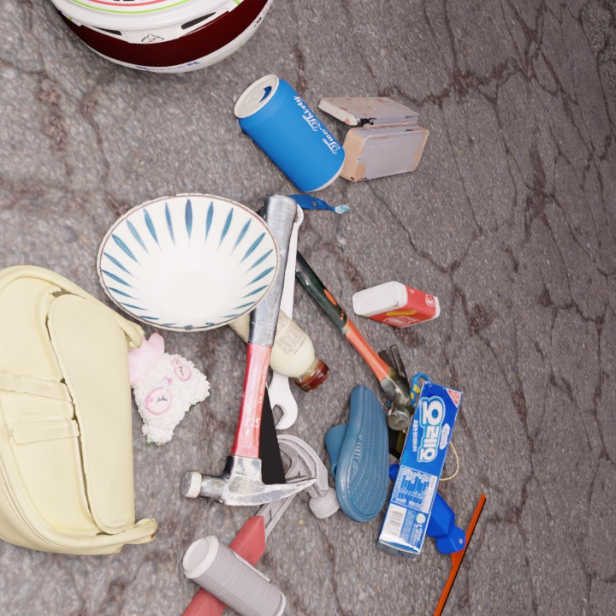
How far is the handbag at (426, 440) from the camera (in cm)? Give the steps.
Edge pixels: (440, 395), (432, 484)
True size across the view ≈ 13.0 cm
Size in pixels = √((440 - 432)² + (484 - 395)²) = 89 px
Focal length ≈ 790 px
Distance from the camera = focal length × true size / size in pixels = 790 × 13.0 / 89 = 115.4 cm
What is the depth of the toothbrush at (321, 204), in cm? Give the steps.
Edge pixels: (292, 198), (348, 206)
True size across the view ≈ 7.8 cm
Size in pixels = √((348 - 292)² + (206 - 198)²) = 57 px
Distance from the camera = focal length × true size / size in pixels = 790 × 7.8 / 57 = 108.1 cm
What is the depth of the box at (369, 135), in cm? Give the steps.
Edge pixels: (320, 101), (416, 167)
True size across the view ≈ 17.9 cm
Size in pixels = √((416 - 320)² + (167 - 101)²) = 116 px
Distance from the camera = focal length × true size / size in pixels = 790 × 17.9 / 116 = 121.9 cm
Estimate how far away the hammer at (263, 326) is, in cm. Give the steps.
Edge pixels: (288, 196), (198, 497)
True size across the view ≈ 32.9 cm
Size in pixels = √((288 - 198)² + (497 - 196)²) = 314 px
Distance from the camera = focal length × true size / size in pixels = 790 × 32.9 / 314 = 82.8 cm
